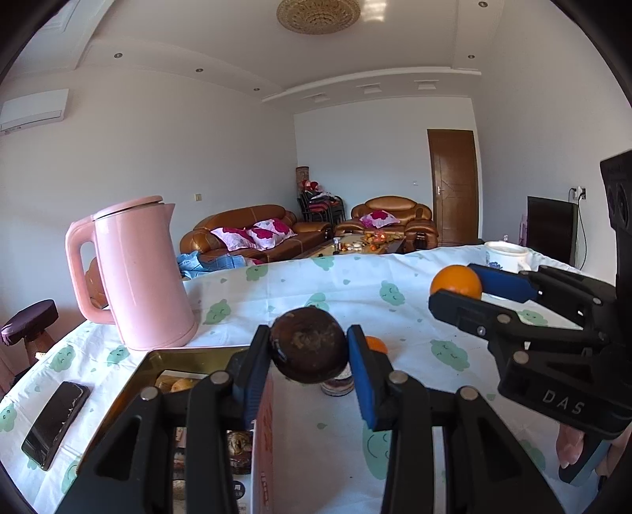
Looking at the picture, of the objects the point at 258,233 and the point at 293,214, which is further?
the point at 293,214

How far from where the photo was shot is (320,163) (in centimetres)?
439.3

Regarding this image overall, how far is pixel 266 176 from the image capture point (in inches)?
148.83

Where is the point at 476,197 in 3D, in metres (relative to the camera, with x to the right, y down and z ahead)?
(2.955, -1.294, 3.369)

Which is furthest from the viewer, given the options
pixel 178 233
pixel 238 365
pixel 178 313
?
pixel 178 233

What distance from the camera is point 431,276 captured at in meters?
0.44

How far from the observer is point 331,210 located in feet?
13.39

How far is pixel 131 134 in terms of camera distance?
5.597 ft

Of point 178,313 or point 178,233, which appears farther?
point 178,233

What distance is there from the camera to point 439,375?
0.22m

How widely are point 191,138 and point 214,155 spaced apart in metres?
0.44

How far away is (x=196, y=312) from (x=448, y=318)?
0.42 metres

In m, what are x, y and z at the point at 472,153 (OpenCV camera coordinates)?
(2.855, -2.056, 3.155)

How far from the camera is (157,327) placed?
0.30 m

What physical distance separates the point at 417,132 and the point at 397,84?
96.0 centimetres

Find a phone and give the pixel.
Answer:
(56, 423)

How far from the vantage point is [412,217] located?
3.48 meters

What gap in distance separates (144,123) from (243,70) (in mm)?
1561
